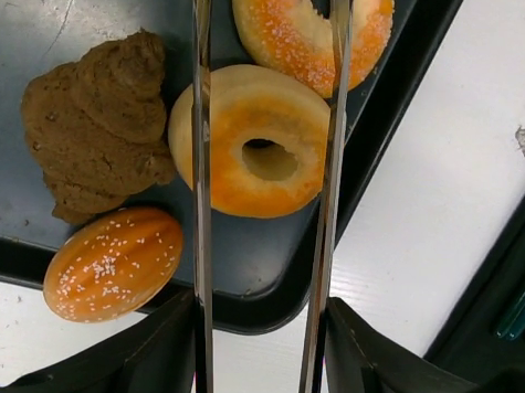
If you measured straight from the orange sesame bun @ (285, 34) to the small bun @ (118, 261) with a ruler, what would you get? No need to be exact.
15 cm
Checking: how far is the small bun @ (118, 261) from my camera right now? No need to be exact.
23 cm
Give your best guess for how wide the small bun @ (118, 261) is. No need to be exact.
5 cm
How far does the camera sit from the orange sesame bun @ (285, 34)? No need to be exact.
22 cm
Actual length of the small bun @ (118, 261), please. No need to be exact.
8 cm
